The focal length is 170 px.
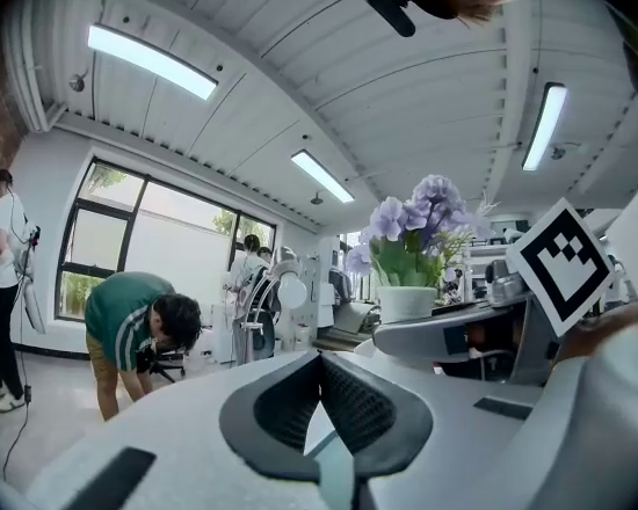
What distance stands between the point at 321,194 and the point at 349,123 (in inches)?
59.68

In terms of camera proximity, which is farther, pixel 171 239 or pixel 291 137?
pixel 171 239

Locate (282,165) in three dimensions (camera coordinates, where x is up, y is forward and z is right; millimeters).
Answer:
(1296, 2348, -520)

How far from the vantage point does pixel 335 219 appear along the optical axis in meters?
4.127

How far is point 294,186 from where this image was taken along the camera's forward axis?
9.405ft

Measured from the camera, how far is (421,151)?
1824 mm

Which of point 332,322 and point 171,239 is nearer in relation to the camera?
point 171,239

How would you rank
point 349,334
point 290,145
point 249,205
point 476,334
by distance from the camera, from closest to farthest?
point 476,334
point 290,145
point 249,205
point 349,334

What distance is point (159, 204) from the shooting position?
6.667ft

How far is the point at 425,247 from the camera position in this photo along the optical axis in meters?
0.152

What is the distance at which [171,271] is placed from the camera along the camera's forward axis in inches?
83.91

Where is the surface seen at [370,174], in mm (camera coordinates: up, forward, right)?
(1055, 2135, 669)

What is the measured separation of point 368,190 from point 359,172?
0.383 metres

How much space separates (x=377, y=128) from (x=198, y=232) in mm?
2922

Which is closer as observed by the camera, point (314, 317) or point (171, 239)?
point (171, 239)

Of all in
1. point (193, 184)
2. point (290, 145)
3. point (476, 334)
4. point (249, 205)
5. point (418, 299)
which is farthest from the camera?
point (249, 205)

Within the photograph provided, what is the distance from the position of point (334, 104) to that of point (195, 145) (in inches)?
72.48

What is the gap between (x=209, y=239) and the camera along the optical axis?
2.675m

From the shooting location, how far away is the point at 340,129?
1.699 meters

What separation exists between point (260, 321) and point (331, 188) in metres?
1.843

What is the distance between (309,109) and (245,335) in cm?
222.3

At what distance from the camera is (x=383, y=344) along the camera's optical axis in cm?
13.3

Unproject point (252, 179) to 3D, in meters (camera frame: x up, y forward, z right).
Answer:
(1.264, 2.678, -1.094)
